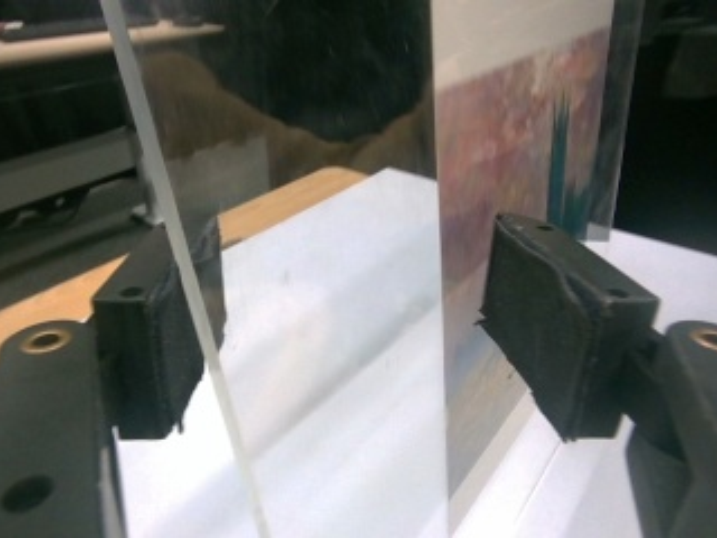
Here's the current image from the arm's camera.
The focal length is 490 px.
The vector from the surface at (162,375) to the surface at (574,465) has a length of 28.1 centimeters.
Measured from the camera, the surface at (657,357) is 7.8 centimeters away.
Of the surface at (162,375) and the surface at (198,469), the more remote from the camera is the surface at (198,469).
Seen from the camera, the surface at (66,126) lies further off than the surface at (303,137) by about 157.3 centimeters.
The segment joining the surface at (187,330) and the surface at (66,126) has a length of 195.7 centimeters.
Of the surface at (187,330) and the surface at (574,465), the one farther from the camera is the surface at (574,465).
